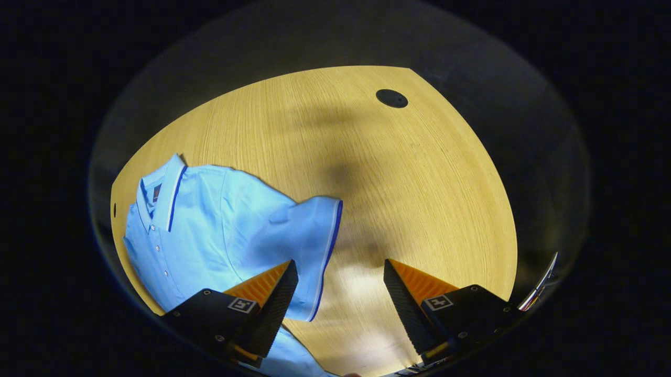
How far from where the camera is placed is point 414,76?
0.247m

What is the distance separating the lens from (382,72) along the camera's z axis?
242 millimetres

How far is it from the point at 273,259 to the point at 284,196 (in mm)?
72

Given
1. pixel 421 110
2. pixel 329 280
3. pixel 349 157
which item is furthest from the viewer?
pixel 421 110

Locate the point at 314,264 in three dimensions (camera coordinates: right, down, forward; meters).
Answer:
(-0.021, 0.076, 0.144)

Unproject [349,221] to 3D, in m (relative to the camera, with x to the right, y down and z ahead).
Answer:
(0.013, 0.032, 0.158)

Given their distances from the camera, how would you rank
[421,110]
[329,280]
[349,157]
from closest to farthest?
[329,280] < [349,157] < [421,110]

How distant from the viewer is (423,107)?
0.215 meters

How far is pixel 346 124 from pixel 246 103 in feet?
0.556

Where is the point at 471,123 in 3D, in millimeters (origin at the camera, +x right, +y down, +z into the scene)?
(394, -231, 334)

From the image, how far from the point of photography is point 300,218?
0.156m

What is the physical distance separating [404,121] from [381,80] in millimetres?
120

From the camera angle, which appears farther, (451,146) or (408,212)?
(451,146)

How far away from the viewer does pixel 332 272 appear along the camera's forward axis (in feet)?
0.469

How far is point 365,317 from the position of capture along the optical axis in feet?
0.424

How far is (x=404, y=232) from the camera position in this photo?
0.154m

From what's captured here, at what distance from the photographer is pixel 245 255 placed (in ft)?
0.476

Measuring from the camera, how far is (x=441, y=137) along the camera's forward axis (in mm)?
197

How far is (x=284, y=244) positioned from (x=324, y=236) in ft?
0.130

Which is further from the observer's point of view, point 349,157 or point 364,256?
point 349,157

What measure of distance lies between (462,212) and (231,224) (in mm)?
266

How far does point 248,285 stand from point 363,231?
0.114 m
